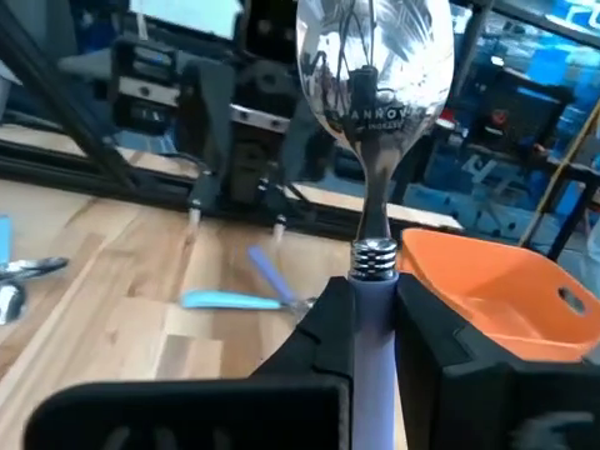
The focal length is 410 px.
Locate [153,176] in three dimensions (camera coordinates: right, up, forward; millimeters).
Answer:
(-192, 63, 549)

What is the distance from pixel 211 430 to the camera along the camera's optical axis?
3.7 cm

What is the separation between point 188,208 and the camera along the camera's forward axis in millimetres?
521

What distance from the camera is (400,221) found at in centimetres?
64.2

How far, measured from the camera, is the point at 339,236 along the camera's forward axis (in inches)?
22.17

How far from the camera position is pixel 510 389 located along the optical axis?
0.04 meters

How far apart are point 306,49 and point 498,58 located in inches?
159.18

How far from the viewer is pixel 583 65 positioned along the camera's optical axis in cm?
340.1

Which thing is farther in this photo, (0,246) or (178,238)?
(178,238)

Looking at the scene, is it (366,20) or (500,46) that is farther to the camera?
(500,46)

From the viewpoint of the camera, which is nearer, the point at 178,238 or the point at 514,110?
the point at 178,238

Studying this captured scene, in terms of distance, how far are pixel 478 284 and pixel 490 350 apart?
47.0cm

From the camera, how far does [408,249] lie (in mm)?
404

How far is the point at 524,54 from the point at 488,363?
416.8 cm

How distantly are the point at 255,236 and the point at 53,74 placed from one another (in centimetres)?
28.6

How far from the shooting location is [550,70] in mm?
3451

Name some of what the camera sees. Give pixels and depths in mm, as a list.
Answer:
- metal collar (374, 259): 97 mm
- purple-handled spoon (373, 75): 92 mm

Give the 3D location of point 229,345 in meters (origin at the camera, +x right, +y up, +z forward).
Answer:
(-0.058, -0.100, 0.339)
